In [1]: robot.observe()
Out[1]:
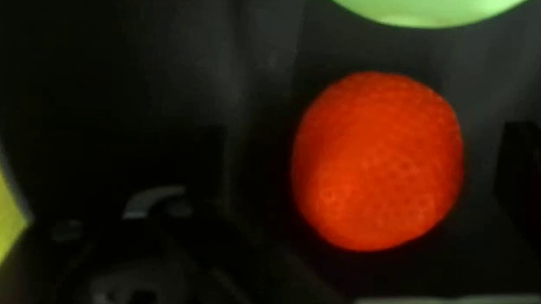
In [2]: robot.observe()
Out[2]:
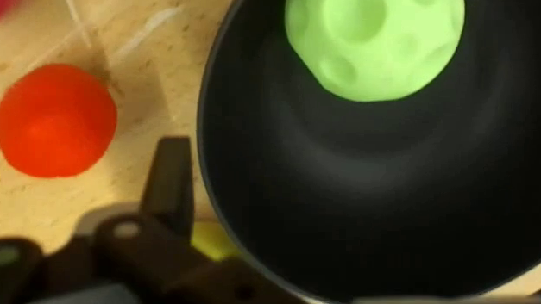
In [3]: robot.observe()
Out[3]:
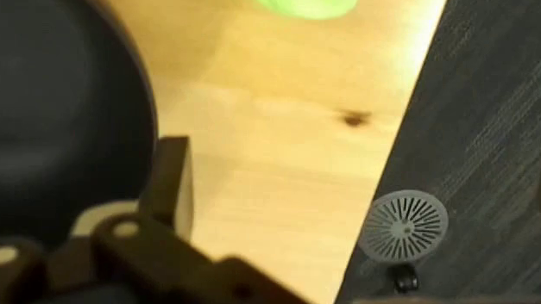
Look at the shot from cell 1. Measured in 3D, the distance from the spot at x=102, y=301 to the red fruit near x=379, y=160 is 6.8 cm.
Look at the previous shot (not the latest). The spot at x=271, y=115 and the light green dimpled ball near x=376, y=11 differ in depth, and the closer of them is the light green dimpled ball near x=376, y=11.
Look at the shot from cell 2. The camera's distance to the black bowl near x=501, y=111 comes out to 28.9 cm.
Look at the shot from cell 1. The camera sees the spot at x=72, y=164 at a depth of 12.5 cm.
